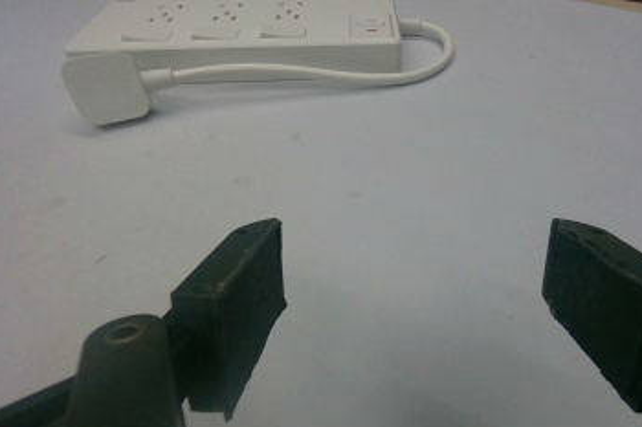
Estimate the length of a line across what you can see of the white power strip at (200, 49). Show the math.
Real span: about 23.0 cm
Endpoints: (64, 68), (420, 20)
Span in the image = sqrt((420 - 64)^2 + (68 - 20)^2) = 359 px
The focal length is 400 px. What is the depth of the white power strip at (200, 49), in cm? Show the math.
Depth = focal length * real span / span in the image = 400 * 23.0 / 359 = 25.6 cm
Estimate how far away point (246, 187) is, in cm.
19.9
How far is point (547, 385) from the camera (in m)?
0.135
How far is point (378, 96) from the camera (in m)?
0.255
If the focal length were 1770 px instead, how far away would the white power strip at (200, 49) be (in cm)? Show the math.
Depth = focal length * real span / span in the image = 1770 * 23.0 / 359 = 113.4 cm
